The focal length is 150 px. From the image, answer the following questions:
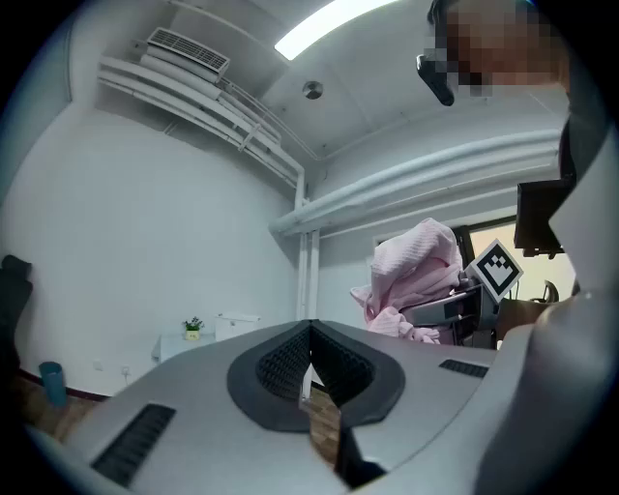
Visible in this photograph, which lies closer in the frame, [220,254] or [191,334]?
[191,334]

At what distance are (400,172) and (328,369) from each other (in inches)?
45.62

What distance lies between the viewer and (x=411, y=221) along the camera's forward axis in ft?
3.490

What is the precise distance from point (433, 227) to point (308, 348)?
221 mm

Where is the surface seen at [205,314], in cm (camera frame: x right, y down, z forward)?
(-81.8, 52.7, 97.8)

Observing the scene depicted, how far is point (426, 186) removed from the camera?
2.646ft

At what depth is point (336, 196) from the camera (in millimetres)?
1123

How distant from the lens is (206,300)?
1006 mm

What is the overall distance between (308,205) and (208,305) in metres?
1.207

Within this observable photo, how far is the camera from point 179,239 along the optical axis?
905 millimetres

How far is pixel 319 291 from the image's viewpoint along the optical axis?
1505 mm

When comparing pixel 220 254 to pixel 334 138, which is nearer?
pixel 220 254

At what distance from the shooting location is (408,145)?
41.07 inches

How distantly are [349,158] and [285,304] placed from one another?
5.990 feet

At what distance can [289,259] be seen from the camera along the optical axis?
5.747 feet

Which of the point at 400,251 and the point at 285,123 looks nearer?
the point at 400,251

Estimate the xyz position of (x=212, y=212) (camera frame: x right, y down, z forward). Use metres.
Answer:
(-0.826, -0.324, 1.120)

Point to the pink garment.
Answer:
(417, 266)
